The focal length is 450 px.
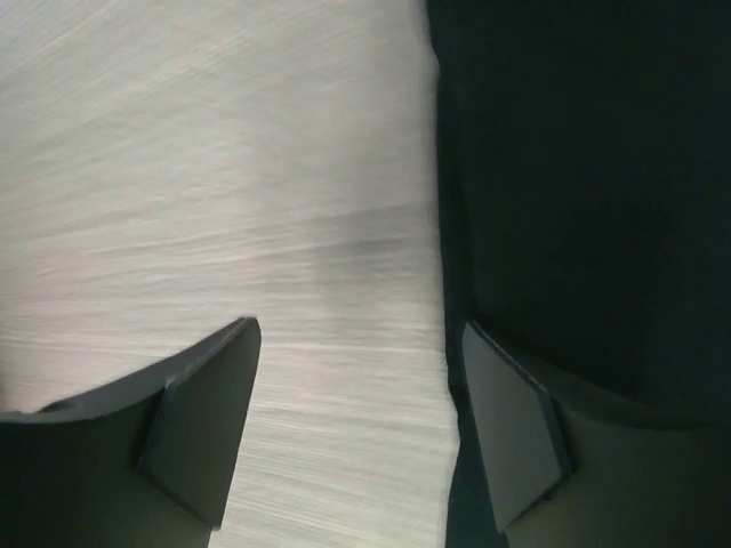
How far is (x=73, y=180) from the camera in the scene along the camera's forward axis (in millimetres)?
247

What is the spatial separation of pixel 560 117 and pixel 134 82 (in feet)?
0.605

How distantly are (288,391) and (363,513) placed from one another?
6.7cm

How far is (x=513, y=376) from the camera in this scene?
3.84 inches

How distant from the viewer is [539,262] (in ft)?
0.449

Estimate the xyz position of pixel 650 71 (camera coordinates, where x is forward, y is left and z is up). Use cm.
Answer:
(11.2, -7.2, 5.1)

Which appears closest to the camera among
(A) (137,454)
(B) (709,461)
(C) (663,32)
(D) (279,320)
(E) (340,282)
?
(B) (709,461)

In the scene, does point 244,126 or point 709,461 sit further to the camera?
point 244,126

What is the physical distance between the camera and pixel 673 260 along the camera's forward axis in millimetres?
120

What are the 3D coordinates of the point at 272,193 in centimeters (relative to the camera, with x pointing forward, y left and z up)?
(18.2, 3.9, 3.3)

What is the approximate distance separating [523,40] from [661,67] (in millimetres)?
35

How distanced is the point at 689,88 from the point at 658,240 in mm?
38

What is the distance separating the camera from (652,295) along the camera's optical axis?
0.124 meters

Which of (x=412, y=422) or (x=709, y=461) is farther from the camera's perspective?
(x=412, y=422)

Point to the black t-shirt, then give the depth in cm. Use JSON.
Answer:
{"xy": [571, 171], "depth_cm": 12.6}

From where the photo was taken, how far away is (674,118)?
4.42 inches

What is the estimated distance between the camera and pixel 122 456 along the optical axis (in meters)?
0.067

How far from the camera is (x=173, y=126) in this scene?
199 mm
